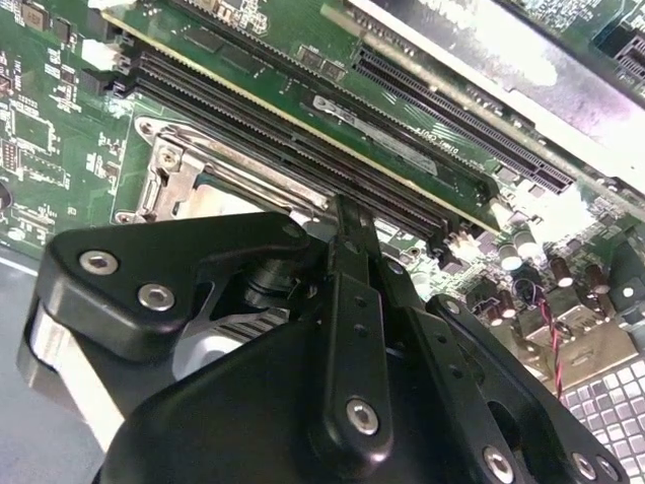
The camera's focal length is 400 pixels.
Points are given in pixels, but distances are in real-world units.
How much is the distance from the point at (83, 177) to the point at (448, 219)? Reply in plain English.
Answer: I'd say 165 mm.
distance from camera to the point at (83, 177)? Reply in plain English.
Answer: It's about 183 mm away.
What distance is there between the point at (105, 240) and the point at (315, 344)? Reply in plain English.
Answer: Best guess: 47 mm.
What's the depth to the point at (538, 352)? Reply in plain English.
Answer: About 195 mm from the camera.
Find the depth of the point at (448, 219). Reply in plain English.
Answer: Its depth is about 167 mm.
